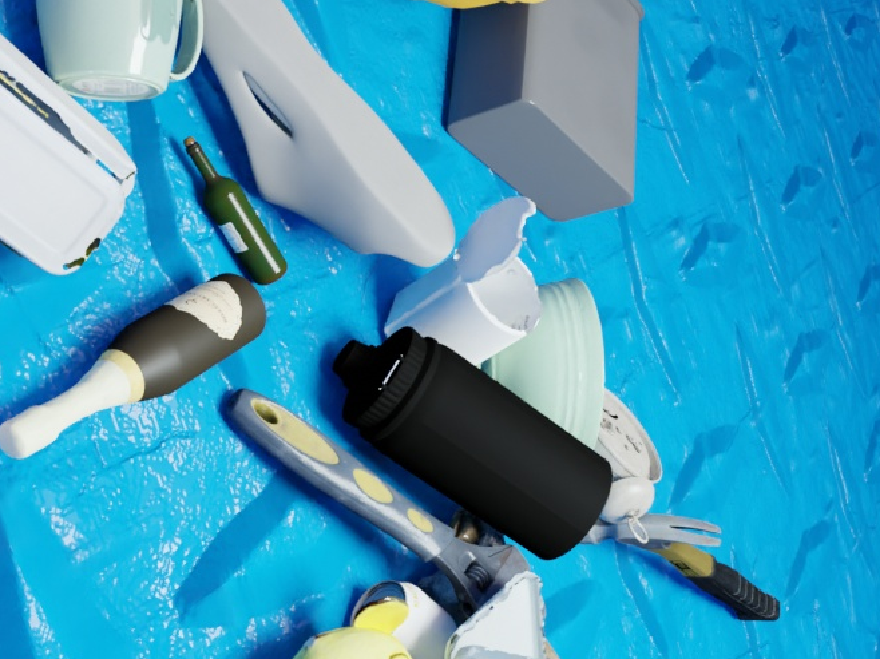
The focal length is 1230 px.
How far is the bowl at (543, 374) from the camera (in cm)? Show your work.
Opposite edges: (482, 363), (596, 447)
True span across the view ≈ 11.0 cm
Apparent span = √((596 - 482)² + (447 - 363)²) = 142 px
Distance = focal length · true span / apparent span = 1230 · 11.0 / 142 = 95.3 cm
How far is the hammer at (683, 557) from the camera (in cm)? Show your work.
Opposite edges: (599, 522), (780, 610)
True span across the view ≈ 18.9 cm
Apparent span = √((780 - 599)² + (610 - 522)²) = 201 px
Distance = focal length · true span / apparent span = 1230 · 18.9 / 201 = 115.7 cm
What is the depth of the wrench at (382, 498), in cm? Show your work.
Opposite edges: (243, 389), (499, 590)
True span across the view ≈ 21.2 cm
Apparent span = √((499 - 243)² + (590 - 389)²) = 325 px
Distance = focal length · true span / apparent span = 1230 · 21.2 / 325 = 80.2 cm
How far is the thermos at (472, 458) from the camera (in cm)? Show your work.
Opposite edges: (341, 349), (596, 523)
True span across the view ≈ 21.3 cm
Apparent span = √((596 - 341)² + (523 - 349)²) = 309 px
Distance = focal length · true span / apparent span = 1230 · 21.3 / 309 = 84.8 cm
